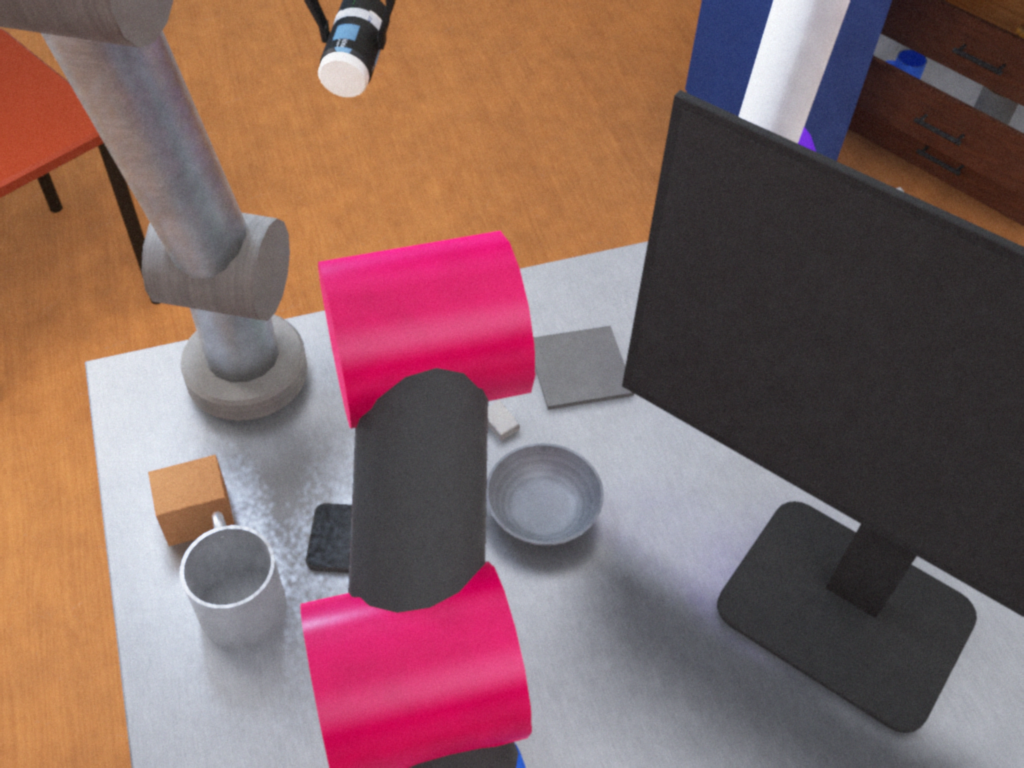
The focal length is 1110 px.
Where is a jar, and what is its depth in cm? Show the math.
Location: (352, 47)
Edge pixels: (328, 37), (378, 54)
Apparent size = √((378 − 328)² + (54 − 37)²) = 53 px
Real size ≈ 6.7 cm
Distance from the camera = focal length × real size ÷ apparent size = 1110 × 6.7 ÷ 53 = 140.3 cm
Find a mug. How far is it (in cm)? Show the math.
Location: (232, 579)
Edge pixels: (211, 530), (260, 641)
Apparent size = √((260 − 211)² + (641 − 530)²) = 121 px
Real size ≈ 11.5 cm
Distance from the camera = focal length × real size ÷ apparent size = 1110 × 11.5 ÷ 121 = 105.5 cm
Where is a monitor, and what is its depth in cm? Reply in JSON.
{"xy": [842, 399], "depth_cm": 90.2}
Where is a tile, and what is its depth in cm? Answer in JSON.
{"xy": [579, 367], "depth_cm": 127.5}
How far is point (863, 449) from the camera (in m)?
0.926
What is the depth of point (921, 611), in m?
1.095
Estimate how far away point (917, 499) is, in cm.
92.5
